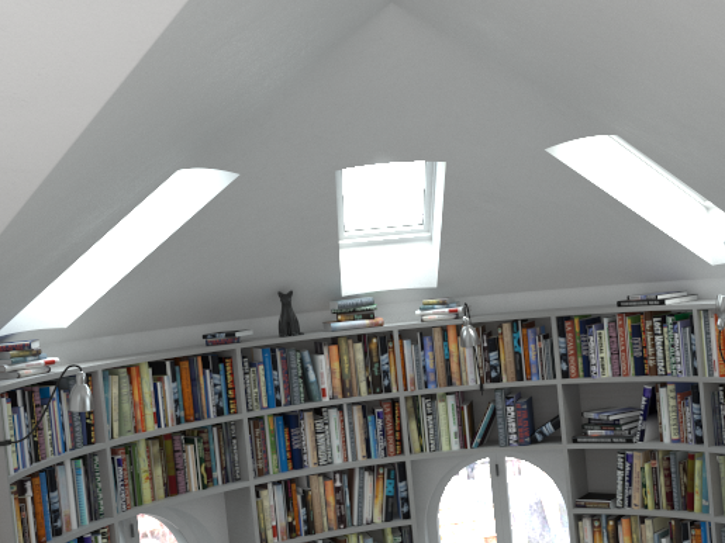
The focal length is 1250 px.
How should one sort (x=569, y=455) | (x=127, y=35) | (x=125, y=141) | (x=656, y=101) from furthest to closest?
(x=569, y=455) → (x=656, y=101) → (x=125, y=141) → (x=127, y=35)

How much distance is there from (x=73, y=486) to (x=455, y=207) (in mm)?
2432

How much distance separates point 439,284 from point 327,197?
3.91 ft

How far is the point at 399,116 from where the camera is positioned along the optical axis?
20.1ft

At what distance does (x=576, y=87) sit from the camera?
5249 millimetres

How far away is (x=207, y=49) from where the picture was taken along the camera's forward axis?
375 centimetres

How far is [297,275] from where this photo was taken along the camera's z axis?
7.19 metres

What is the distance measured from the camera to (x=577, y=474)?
724 cm

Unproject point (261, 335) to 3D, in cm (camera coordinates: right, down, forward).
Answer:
(-59, 38, 747)

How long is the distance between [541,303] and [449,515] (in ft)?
80.3

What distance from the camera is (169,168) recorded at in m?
5.40

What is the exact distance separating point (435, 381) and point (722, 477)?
1.77 m

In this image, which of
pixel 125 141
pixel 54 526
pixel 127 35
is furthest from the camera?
pixel 54 526

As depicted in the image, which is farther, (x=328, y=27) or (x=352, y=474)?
(x=352, y=474)

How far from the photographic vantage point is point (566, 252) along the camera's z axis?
23.1 ft

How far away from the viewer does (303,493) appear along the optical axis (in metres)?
7.25

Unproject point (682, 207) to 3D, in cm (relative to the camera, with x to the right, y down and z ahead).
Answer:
(171, -35, 659)

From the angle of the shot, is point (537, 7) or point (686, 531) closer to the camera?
point (537, 7)

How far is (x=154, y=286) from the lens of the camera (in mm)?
6674

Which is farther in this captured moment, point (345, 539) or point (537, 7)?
point (345, 539)

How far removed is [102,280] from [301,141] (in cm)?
126

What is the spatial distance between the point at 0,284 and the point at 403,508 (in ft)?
10.2

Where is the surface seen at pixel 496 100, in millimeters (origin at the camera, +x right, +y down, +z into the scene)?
(636, -812, 5915)
